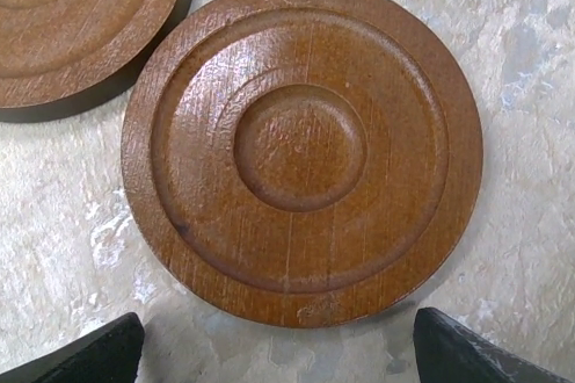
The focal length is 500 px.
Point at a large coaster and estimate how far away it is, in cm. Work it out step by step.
Position in the image: (301, 127)
Edges: (122, 152), (481, 152)
Span in pixels = 481 − 122 = 359 px
True span ≈ 10.9 cm
Depth = focal length × true span / span in pixels = 500 × 10.9 / 359 = 15.2 cm
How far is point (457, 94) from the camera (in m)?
0.155
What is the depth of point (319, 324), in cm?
14.5
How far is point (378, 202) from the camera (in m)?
0.152
